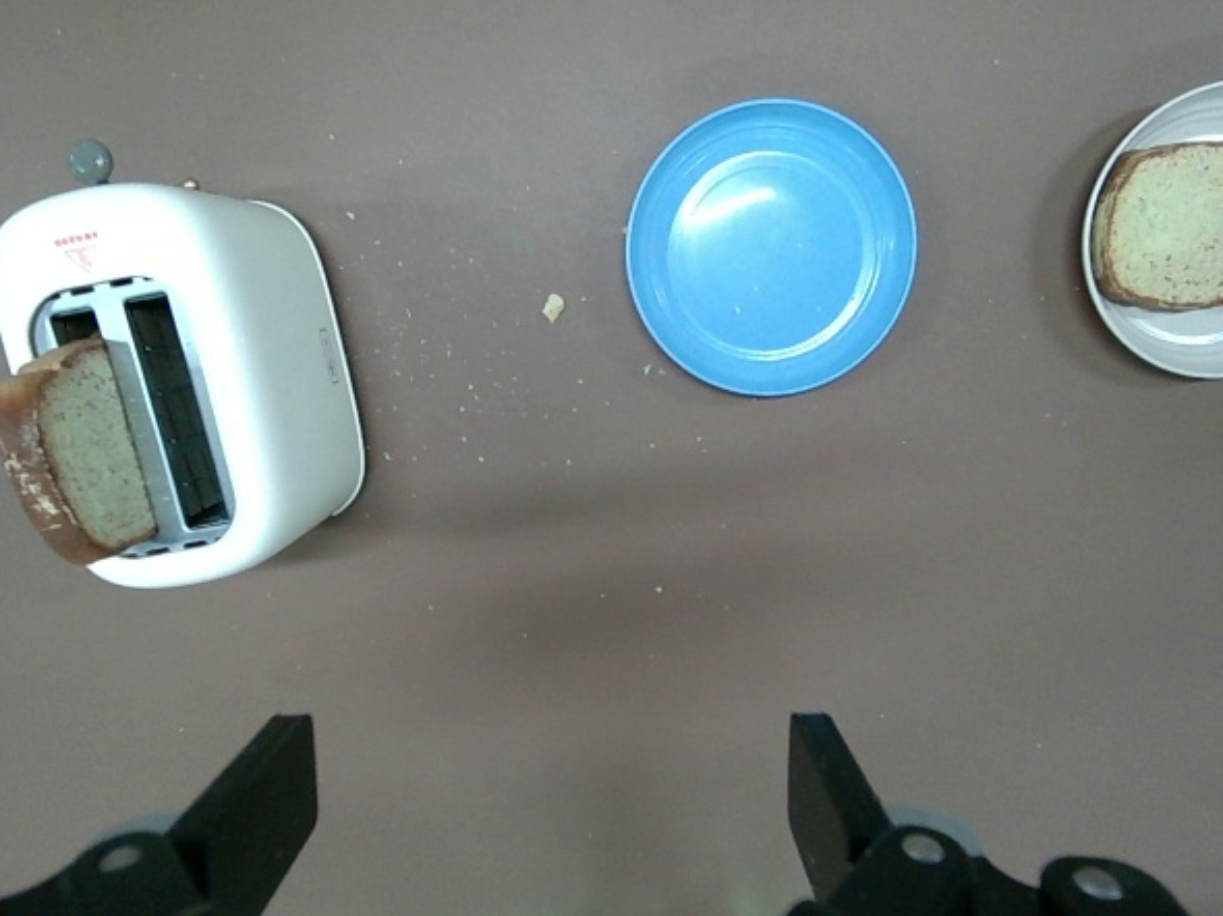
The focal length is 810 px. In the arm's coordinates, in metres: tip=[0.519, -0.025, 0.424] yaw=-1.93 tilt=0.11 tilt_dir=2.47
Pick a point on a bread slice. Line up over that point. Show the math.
Bread slice: pixel (63, 427)
Spot straight below the gripper: (611, 399)
Error right in the picture ≈ -0.257 m
Error up in the picture ≈ 0.024 m, ignoring height (the point only appears below the landing spot because of the viewpoint)
Picture right, in the arm's axes = (cos(yaw), sin(yaw)) = (cos(-1.93), sin(-1.93)) = (-0.352, -0.936)
Picture up, in the arm's axes = (-sin(yaw), cos(yaw)) = (0.936, -0.352)
Move = error right × picture right + error up × picture up = -0.257 × (-0.352, -0.936) + 0.024 × (0.936, -0.352) = (0.113, 0.232) m
New position = tip + move = (0.519, -0.025) + (0.113, 0.232) = (0.632, 0.207) m
Length of the move = √(0.113² + 0.232²) = 0.258 m
Lined up before the move (within 0.02 m)? 0.258 ≥ 0.02, so no
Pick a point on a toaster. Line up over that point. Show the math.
Toaster: pixel (200, 284)
Spot straight below the gripper: (611, 399)
Error right in the picture ≈ -0.211 m
Error up in the picture ≈ 0.090 m
Picture right, in the arm's axes = (cos(yaw), sin(yaw)) = (cos(-1.93), sin(-1.93)) = (-0.352, -0.936)
Picture up, in the arm's axes = (-sin(yaw), cos(yaw)) = (0.936, -0.352)
Move = error right × picture right + error up × picture up = -0.211 × (-0.352, -0.936) + 0.090 × (0.936, -0.352) = (0.159, 0.166) m
New position = tip + move = (0.519, -0.025) + (0.159, 0.166) = (0.678, 0.141) m
Length of the move = √(0.159² + 0.166²) = 0.230 m
Lined up before the move (within 0.02 m)? 0.230 ≥ 0.02, so no
